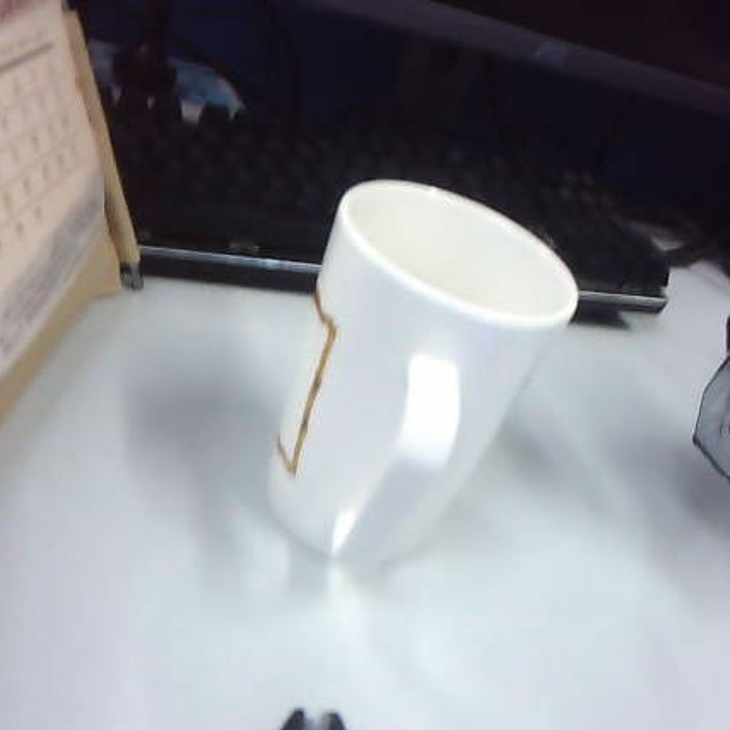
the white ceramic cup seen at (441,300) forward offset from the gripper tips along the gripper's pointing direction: 14 centimetres
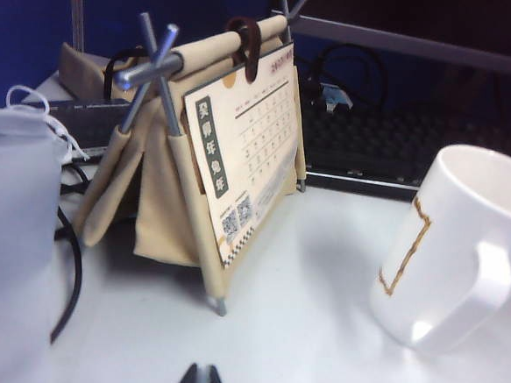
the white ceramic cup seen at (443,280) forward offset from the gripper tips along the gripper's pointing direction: 12 centimetres
